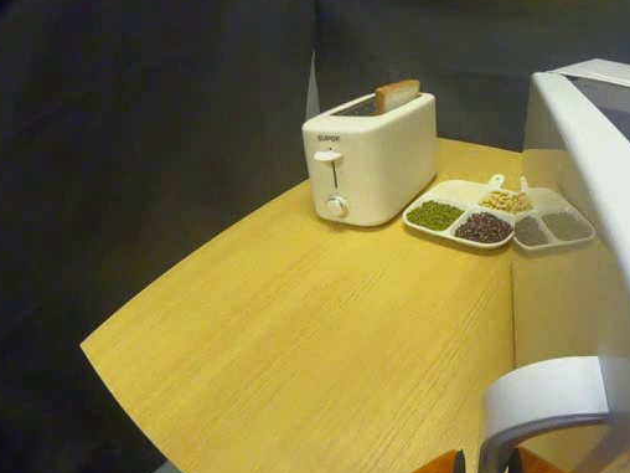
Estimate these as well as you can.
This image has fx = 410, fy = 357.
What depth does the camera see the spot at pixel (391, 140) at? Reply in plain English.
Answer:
The spot at pixel (391, 140) lies at roughly 51.7 cm from the camera.
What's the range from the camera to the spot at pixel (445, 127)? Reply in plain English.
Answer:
The distance between the lens and the spot at pixel (445, 127) is 88.9 cm.
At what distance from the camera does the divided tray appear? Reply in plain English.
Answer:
Seen from the camera, the divided tray lies at a depth of 51.7 cm.
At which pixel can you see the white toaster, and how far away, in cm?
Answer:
(366, 159), 50.8 cm
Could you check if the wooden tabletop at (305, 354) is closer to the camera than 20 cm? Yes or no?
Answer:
No
